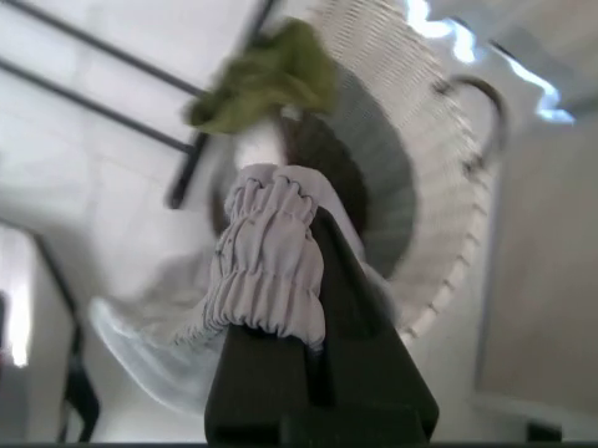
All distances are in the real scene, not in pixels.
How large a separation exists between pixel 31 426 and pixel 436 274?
0.599 meters

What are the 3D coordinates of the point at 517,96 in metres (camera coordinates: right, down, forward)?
(0.723, -0.425, 1.416)

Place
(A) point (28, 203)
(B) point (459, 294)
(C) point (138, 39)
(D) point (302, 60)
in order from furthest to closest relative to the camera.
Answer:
(B) point (459, 294) > (C) point (138, 39) > (A) point (28, 203) > (D) point (302, 60)

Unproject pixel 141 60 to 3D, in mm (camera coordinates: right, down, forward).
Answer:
(-367, -381, 909)

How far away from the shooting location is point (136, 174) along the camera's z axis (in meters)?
0.858

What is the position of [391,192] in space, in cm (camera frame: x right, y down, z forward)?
(17.5, -6.1, 79.7)

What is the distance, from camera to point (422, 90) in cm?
66.8

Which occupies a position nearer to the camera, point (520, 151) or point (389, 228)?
point (389, 228)

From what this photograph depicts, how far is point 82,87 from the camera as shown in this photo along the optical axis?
2.768 ft

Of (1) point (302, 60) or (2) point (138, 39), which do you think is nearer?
(1) point (302, 60)

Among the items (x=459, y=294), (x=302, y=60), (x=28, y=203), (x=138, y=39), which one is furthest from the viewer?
(x=459, y=294)

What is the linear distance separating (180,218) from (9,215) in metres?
0.334

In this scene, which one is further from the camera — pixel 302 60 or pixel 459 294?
pixel 459 294

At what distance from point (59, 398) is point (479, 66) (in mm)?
1450

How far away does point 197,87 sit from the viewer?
950 mm

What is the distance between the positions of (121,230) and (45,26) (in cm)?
48.3

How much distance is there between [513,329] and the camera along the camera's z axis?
3.558ft

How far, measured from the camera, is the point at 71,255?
2.549ft

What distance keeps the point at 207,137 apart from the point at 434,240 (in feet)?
1.791

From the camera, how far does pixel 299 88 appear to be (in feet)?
1.537

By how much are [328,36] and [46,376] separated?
26.41 inches

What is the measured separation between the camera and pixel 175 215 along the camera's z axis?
0.877 m

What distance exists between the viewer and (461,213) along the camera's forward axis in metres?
0.622
